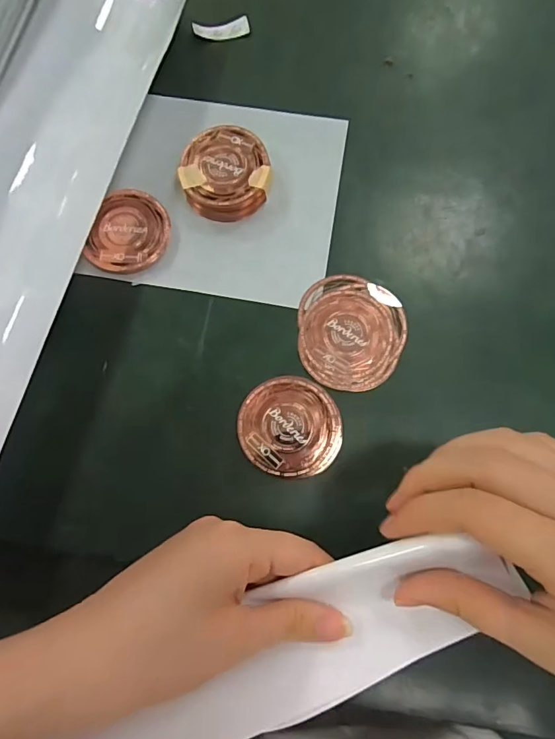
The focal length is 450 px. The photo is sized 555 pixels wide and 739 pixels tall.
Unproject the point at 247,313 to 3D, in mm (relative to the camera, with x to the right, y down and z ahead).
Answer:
(-20, -38, 303)

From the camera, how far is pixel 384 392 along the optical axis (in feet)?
0.964

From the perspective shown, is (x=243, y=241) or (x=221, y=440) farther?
(x=243, y=241)

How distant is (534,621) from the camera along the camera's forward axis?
178 mm

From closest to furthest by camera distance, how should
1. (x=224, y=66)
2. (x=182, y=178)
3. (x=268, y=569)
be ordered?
(x=268, y=569) < (x=182, y=178) < (x=224, y=66)

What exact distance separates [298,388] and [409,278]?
0.354 ft

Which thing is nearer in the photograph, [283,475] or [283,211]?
[283,475]

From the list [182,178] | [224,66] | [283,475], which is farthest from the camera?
[224,66]

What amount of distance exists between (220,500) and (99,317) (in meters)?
0.142

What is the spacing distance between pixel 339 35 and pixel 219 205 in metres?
0.185

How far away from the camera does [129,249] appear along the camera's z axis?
1.009 ft

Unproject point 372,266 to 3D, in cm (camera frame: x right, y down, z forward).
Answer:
(6.6, -7.1, 31.2)

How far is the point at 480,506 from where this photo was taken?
177 mm

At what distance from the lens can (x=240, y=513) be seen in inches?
10.74

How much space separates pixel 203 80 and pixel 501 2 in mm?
247

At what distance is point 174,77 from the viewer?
1.109ft

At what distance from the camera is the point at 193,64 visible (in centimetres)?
34.5

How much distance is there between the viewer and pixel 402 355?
0.300 m

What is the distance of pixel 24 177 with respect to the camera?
0.316 meters

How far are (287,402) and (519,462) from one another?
13.8cm

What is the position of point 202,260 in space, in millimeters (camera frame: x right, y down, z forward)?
(-52, -75, 311)

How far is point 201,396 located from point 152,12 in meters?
0.297
